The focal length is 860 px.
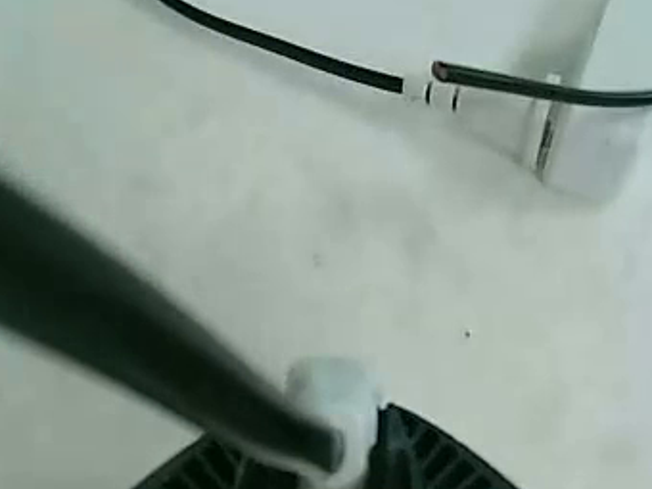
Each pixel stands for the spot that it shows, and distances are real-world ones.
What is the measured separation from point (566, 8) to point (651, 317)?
9.5 centimetres

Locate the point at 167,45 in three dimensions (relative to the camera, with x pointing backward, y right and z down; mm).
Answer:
(-247, -43, -54)

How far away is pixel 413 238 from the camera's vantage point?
0.725 feet

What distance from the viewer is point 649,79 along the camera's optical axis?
0.698 ft

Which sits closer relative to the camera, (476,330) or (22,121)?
(476,330)

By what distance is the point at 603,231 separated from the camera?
221 millimetres

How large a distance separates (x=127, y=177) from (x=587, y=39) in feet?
0.415

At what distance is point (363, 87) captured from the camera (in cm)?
24.0

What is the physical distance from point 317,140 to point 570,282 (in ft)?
0.249

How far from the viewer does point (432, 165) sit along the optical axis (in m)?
0.230

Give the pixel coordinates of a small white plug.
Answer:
(332, 411)

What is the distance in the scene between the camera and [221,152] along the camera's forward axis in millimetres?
233

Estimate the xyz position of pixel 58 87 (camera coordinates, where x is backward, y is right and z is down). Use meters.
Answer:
(-0.242, -0.071, -0.042)

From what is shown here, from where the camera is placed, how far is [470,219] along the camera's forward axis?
22.3cm

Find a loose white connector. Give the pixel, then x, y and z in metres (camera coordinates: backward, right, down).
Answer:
(587, 150), at (-0.217, 0.066, -0.024)

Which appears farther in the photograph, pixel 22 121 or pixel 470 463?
pixel 22 121

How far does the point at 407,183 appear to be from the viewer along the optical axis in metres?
0.228

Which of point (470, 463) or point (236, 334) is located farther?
point (236, 334)
